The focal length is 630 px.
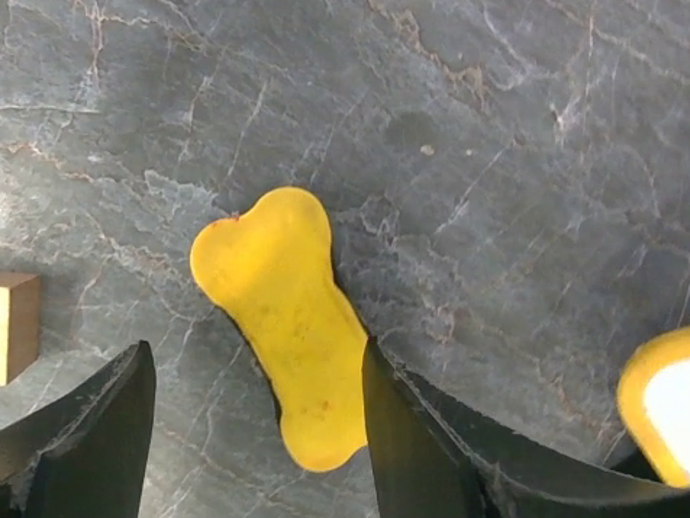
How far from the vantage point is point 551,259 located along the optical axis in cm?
18.7

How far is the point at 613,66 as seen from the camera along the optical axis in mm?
184

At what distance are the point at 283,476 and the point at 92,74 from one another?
124 mm

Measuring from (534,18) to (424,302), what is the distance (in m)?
0.082

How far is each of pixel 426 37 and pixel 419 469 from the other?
12.0 centimetres

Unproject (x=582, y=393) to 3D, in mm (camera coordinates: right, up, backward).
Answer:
(69, -40, -193)

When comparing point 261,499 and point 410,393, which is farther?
point 261,499

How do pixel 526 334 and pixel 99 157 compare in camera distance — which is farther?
pixel 526 334

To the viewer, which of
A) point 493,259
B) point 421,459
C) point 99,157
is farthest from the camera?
point 493,259

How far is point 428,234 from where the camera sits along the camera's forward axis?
0.180 m

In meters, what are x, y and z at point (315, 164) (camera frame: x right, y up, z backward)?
(-0.009, 0.026, -0.173)

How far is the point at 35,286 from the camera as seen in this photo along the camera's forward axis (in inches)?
6.25

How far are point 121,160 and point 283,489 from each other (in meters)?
0.105

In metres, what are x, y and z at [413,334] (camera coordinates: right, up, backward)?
(0.019, -0.022, -0.183)

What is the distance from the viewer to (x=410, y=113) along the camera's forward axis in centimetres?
17.6

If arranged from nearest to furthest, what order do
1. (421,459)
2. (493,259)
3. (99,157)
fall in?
(421,459), (99,157), (493,259)

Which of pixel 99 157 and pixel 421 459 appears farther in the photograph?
pixel 99 157

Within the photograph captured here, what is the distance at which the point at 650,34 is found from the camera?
185 millimetres

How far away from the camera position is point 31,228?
16.2cm

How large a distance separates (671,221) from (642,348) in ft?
0.159

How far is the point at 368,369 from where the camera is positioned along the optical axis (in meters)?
0.148

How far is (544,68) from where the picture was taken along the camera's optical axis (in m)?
0.181
